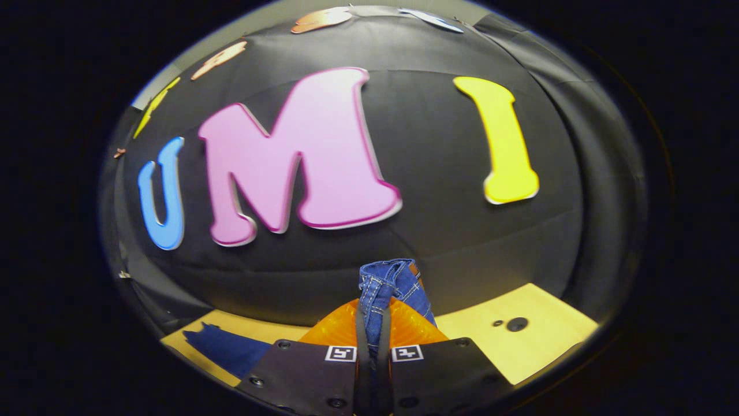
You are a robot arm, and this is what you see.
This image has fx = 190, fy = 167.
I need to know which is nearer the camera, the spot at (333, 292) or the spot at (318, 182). the spot at (318, 182)
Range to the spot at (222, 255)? 37.2 centimeters
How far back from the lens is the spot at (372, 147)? 32.1 centimeters
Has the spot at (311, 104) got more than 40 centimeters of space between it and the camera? no
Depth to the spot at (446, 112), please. 30.2 centimeters
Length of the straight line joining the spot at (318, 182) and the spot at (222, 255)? 36.3 centimeters
